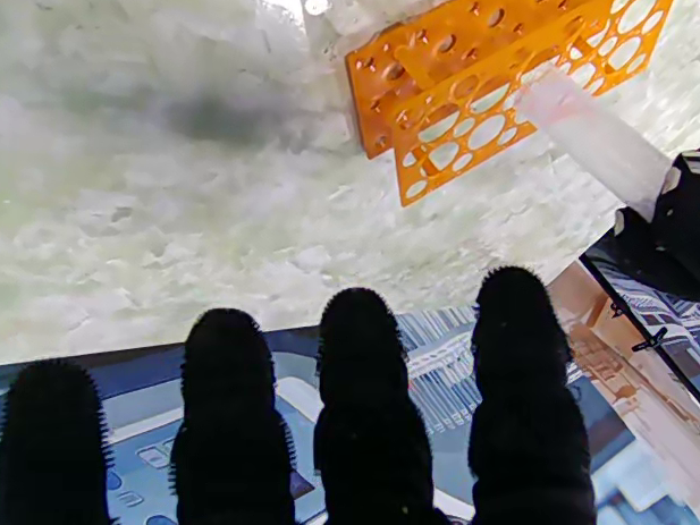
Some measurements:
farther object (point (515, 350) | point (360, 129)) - Point (360, 129)
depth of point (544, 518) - 0.095 metres
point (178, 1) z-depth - 0.286 metres
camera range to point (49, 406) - 0.106 metres
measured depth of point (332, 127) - 0.408 metres
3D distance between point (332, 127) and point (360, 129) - 0.021 metres
